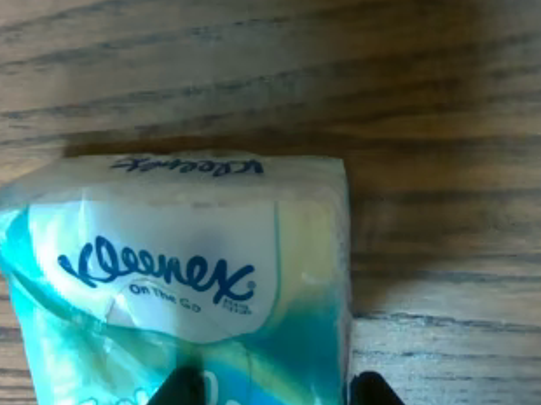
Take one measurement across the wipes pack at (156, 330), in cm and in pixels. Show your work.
True span ≈ 5.2 cm
Edge pixels: (23, 330), (346, 330)
Span in the image = 346 − 23 = 323 px
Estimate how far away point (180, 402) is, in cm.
7.8
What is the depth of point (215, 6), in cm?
9.1
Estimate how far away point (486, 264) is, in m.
0.102
